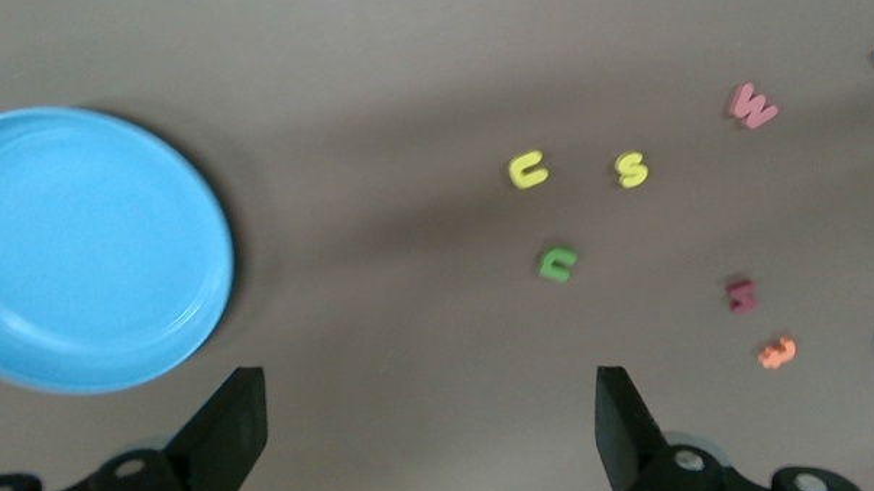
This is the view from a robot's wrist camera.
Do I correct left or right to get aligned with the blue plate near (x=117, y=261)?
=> left
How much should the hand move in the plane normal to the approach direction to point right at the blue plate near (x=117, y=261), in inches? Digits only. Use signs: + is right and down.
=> -9.1, 0.9
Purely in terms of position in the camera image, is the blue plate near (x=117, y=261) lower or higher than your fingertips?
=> higher
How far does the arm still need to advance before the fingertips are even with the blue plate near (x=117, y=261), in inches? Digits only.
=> 8.6
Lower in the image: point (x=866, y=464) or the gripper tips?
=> point (x=866, y=464)
